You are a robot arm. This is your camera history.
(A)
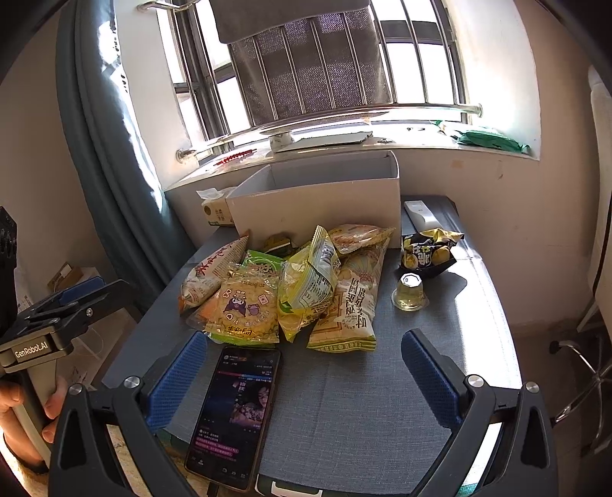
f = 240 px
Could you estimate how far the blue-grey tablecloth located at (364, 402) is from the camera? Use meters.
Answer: 0.192 m
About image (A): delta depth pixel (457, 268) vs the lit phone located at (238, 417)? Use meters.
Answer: 0.103 m
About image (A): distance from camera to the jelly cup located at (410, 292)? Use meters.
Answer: 0.261 m
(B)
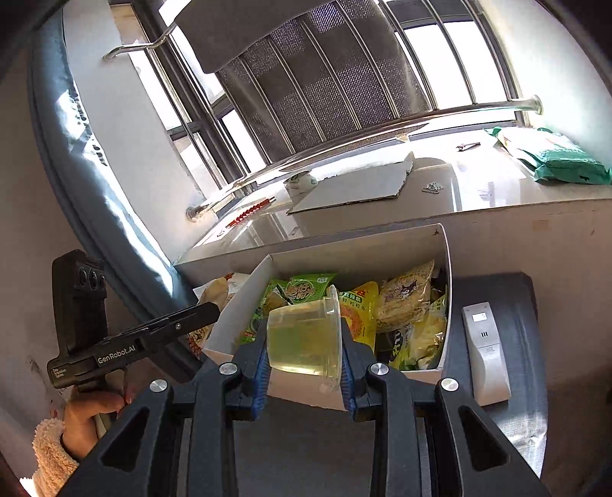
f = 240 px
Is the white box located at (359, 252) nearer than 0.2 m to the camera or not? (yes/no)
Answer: no
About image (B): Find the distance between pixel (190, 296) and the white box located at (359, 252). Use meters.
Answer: 0.571 m
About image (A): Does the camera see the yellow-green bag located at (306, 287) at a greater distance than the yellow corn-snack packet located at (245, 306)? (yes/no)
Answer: no
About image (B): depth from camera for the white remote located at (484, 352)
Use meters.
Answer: 0.195 m
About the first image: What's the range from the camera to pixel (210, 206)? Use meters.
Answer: 0.561 m
